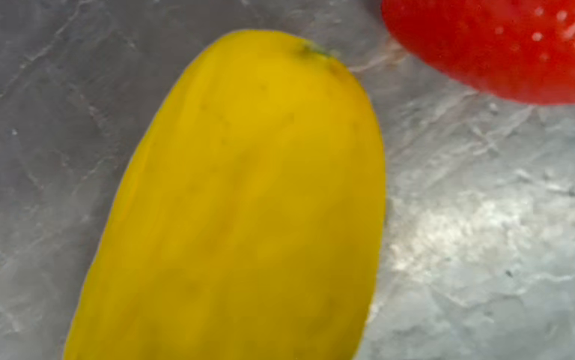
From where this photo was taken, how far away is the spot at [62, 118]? 5 inches
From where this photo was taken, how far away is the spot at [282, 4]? 4 inches
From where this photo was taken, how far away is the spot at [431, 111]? 5 inches
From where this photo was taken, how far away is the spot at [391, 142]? 5 inches
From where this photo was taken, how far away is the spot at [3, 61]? 4 inches
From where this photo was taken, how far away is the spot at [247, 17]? 4 inches
